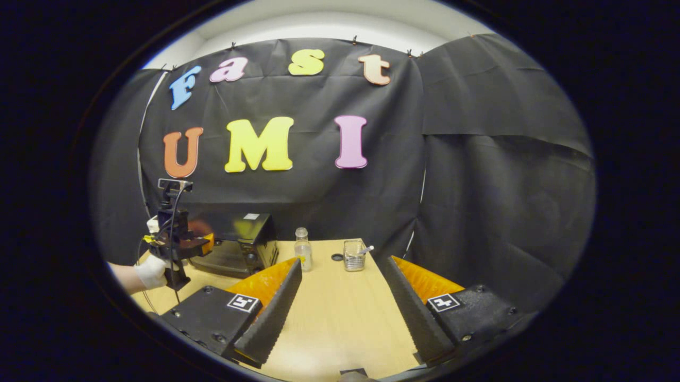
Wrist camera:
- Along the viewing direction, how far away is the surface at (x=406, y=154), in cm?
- 85.7 centimetres.
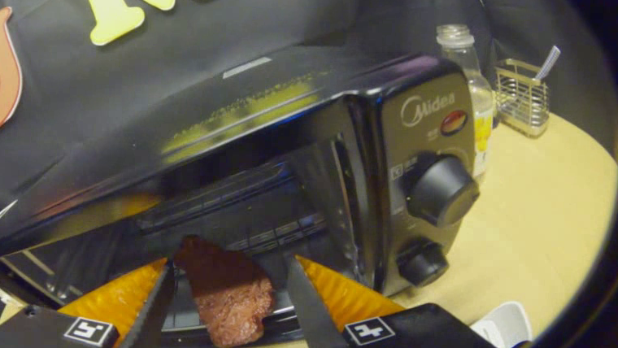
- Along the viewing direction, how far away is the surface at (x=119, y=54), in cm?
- 34.0 centimetres.
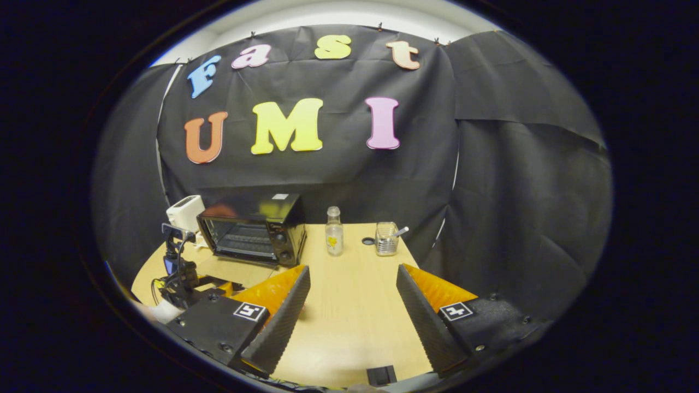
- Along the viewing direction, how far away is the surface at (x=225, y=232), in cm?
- 55.2 centimetres.
